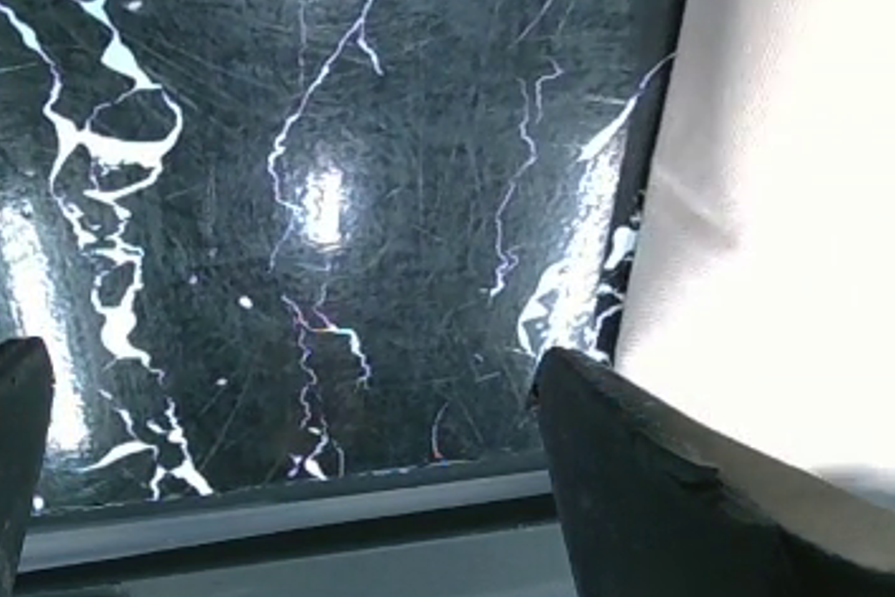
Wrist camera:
What's the forward offset of the tan cloth at pixel (876, 345) from the fingertips along the tool axis? (in centimetres)
Answer:
7.3
To center the gripper on the tan cloth at pixel (876, 345), go left or right?
Answer:
right
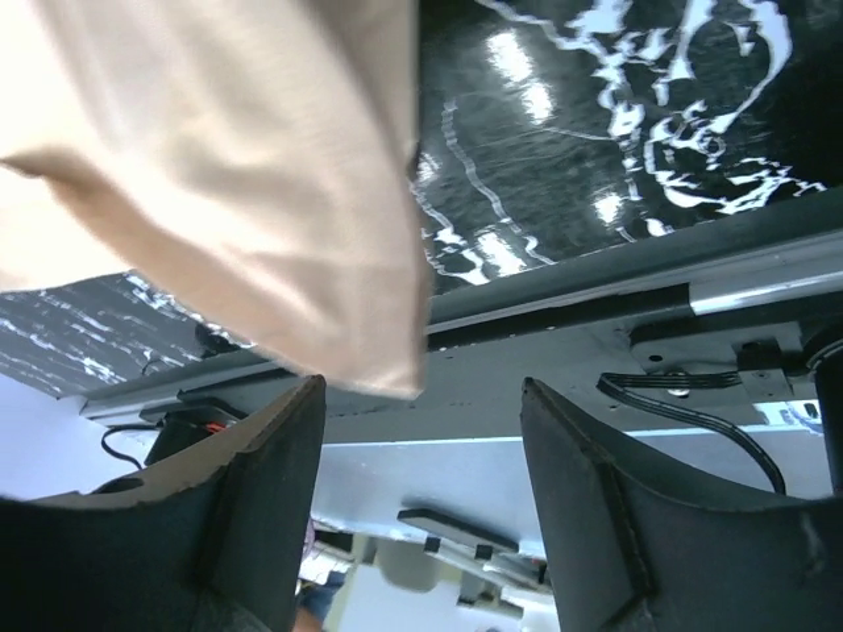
What's the forward offset of the tan cloth at pixel (212, 145) from the fingertips along the tool axis? (in centimetres)
Answer:
4.1
To center the gripper on the tan cloth at pixel (212, 145), go left or right?
Answer:
left
